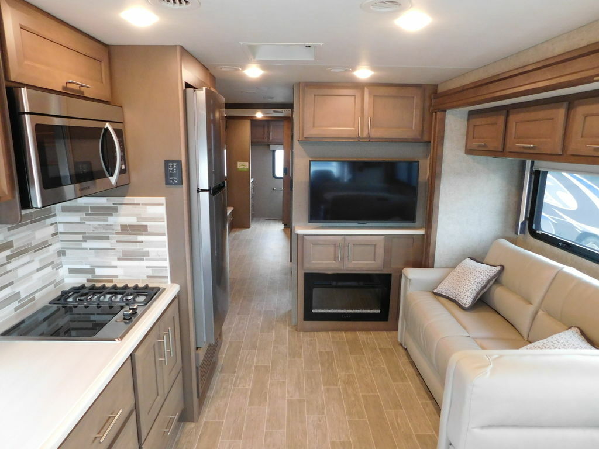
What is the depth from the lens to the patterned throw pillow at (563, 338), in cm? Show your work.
Edge pixels: (521, 347), (596, 347)
True span parallel to the image plane ≈ 38.1 cm
Span in pixels = 596 - 521 = 75 px
Focal length ≈ 390 px
Depth = focal length * true span / span in pixels = 390 * 38.1 / 75 = 198.1 cm
